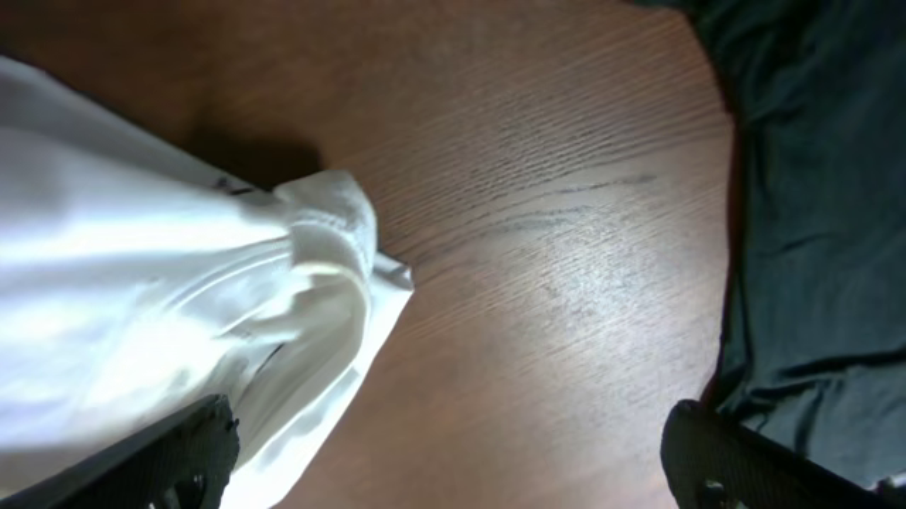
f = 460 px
Give the lateral move that would center the gripper on the white cloth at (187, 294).
[A] 10.3 centimetres to the right
[B] 10.3 centimetres to the left
Answer: B
Which direction along each gripper axis, and how far, to get the fingertips on the dark garment at (807, 54)?
[A] 16.0 centimetres to the right; 6.8 centimetres up; 15.2 centimetres forward
[B] 16.0 centimetres to the left; 6.8 centimetres down; 15.2 centimetres forward
[C] 16.0 centimetres to the right; 6.8 centimetres down; 15.2 centimetres forward
[D] 16.0 centimetres to the left; 6.8 centimetres up; 15.2 centimetres forward
Answer: A
gripper pushed 20 centimetres where it points... still short of the white cloth?
[A] No
[B] Yes
Answer: A
